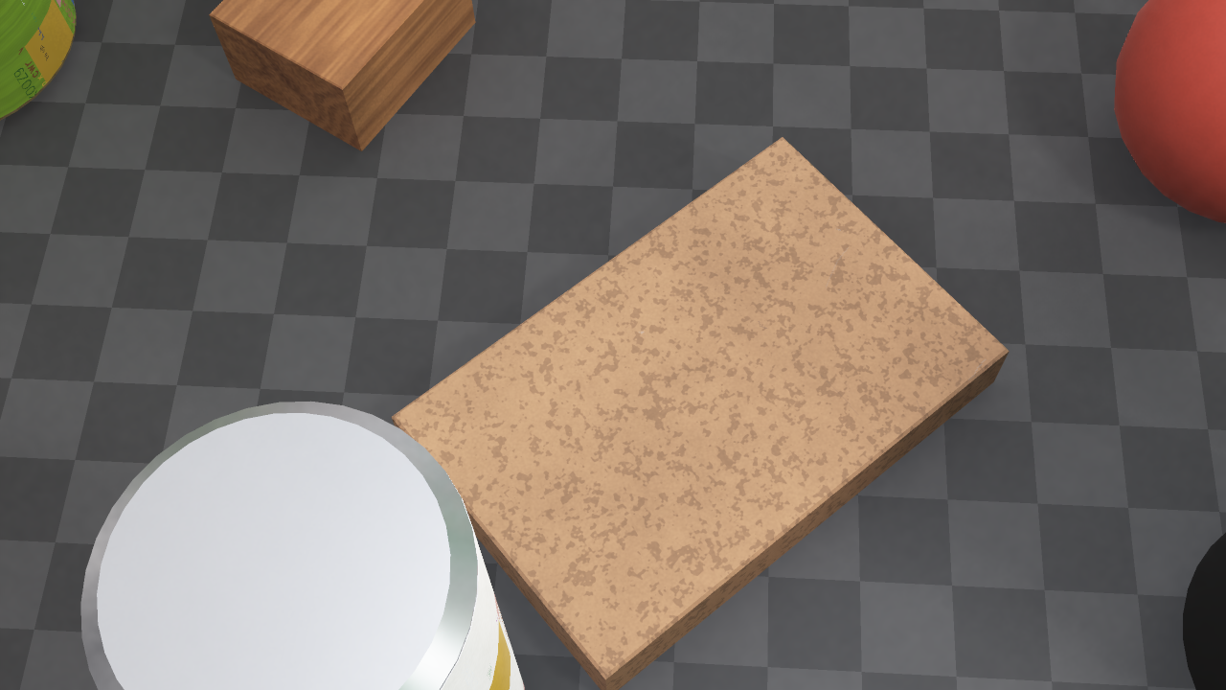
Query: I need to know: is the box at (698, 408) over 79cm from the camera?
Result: No.
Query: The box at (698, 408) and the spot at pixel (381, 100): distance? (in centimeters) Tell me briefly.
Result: It comes to 13.5cm.
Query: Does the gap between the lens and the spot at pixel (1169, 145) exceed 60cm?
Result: No.
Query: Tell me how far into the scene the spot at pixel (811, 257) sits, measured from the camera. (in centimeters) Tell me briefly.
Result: Estimated at 38.0cm.
